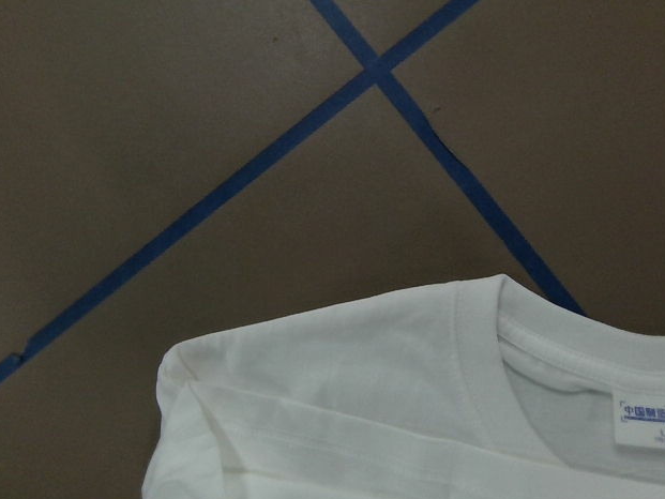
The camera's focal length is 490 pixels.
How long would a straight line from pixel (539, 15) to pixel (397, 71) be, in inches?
3.1 inches
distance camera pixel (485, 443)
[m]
0.236 metres
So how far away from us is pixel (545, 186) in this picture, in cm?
25.2 centimetres
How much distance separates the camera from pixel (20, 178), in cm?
29.6 centimetres
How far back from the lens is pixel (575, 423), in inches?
9.2 inches
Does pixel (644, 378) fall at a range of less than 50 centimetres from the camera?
yes
